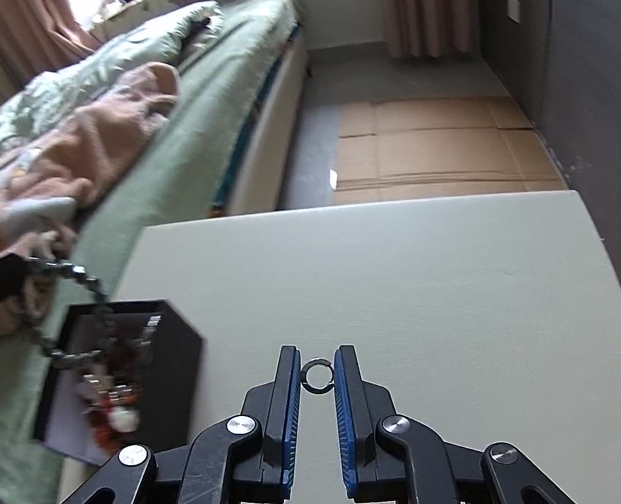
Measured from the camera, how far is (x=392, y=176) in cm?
99.0

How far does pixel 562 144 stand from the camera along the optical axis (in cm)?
80.4

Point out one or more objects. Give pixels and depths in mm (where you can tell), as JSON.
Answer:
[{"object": "small silver ring", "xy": [317, 375]}, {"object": "box", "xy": [171, 360], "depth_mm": 213}, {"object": "bare tabletop", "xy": [452, 303], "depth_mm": 229}]

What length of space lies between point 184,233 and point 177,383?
0.172m

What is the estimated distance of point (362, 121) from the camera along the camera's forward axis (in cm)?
120.7

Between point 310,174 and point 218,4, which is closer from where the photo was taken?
point 310,174

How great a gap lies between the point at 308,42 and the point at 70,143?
4.683 feet

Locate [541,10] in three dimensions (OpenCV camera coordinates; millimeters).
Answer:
(679, -734, 691)

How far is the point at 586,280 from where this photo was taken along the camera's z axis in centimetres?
20.5

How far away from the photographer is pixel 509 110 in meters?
1.082

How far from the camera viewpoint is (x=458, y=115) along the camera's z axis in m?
1.118

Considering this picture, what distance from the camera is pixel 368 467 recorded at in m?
0.067

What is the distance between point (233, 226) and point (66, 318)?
0.176m

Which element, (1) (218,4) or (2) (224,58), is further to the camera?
(1) (218,4)

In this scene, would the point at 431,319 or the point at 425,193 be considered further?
the point at 425,193

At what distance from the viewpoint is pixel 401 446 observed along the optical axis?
71mm

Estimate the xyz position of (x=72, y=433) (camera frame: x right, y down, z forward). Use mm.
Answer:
(-187, 139, 202)

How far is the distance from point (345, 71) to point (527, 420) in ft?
5.414
